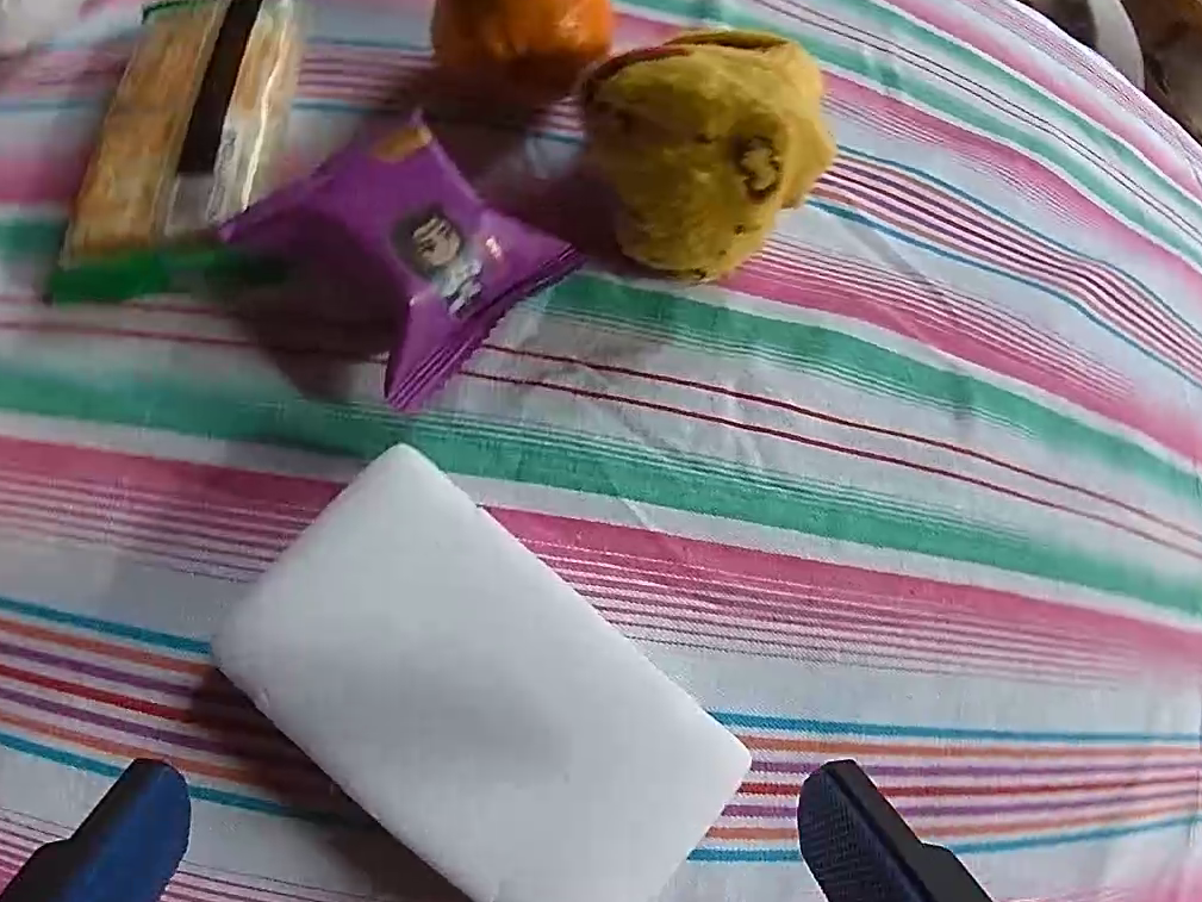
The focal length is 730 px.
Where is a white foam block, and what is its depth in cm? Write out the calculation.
Pixel: (479, 705)
Endpoints: (381, 824), (583, 598)
Apparent size = √((583 - 381)² + (824 - 598)²) = 303 px
Physical size ≈ 5.4 cm
Depth = focal length · physical size / apparent size = 730 · 5.4 / 303 = 13.0 cm
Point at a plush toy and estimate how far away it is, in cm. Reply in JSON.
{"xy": [705, 151], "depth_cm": 13.0}
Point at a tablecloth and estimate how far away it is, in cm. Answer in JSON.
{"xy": [973, 491], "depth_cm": 16.9}
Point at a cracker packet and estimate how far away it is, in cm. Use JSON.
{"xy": [193, 122], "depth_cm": 14.7}
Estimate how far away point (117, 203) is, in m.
0.14
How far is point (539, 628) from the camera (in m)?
0.13
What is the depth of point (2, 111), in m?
0.16
